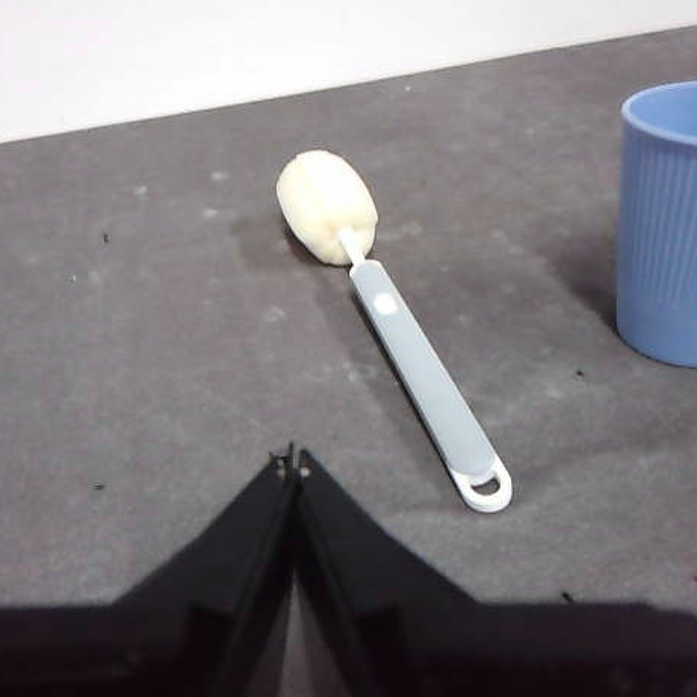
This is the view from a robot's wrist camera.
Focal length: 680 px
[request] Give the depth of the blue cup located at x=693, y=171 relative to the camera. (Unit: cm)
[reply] 25.6
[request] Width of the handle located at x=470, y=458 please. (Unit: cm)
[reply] 1.8
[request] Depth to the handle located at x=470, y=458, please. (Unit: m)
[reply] 0.262
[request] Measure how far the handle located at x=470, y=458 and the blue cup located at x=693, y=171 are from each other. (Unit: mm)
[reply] 135
